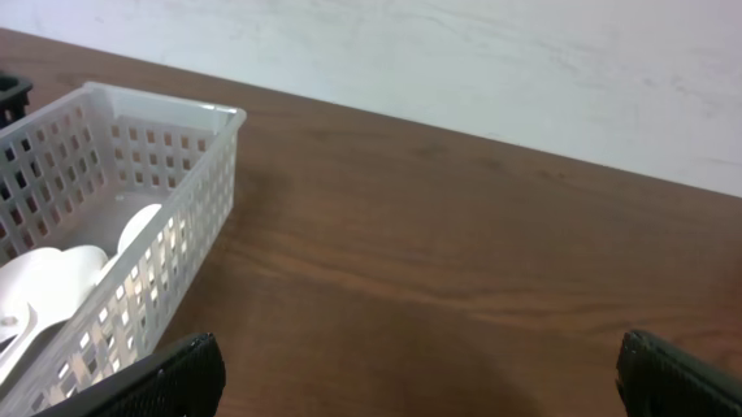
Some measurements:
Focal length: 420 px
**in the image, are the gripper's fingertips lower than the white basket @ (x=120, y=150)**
Yes.

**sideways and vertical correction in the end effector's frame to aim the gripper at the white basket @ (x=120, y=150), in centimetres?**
Aligning the claw with the white basket @ (x=120, y=150) in the gripper's own frame takes 23.9 cm to the left and 2.5 cm down.

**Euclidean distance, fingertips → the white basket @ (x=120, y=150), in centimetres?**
From the end effector fingertips to the white basket it is 35.1 cm.

